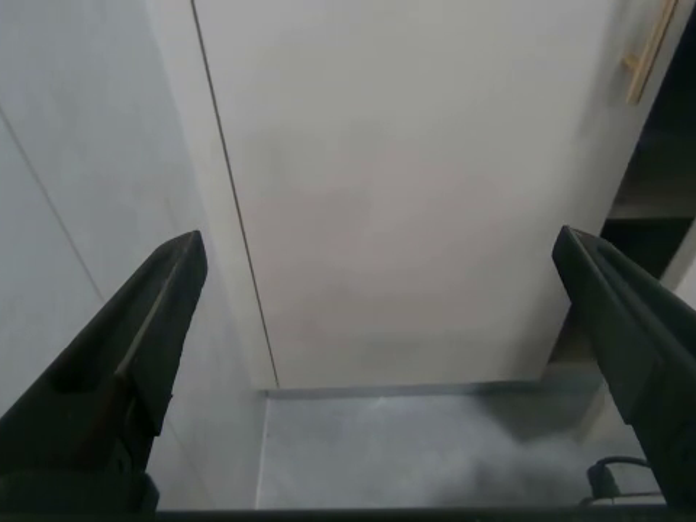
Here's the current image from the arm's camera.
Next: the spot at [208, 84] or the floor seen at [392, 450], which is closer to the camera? spot at [208, 84]
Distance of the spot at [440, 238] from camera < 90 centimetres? Yes
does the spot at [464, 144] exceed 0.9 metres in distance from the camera No
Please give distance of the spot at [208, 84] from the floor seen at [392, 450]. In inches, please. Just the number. 22.7
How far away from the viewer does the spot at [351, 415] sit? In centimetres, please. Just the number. 76.2
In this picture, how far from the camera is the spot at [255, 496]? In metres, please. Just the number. 0.657
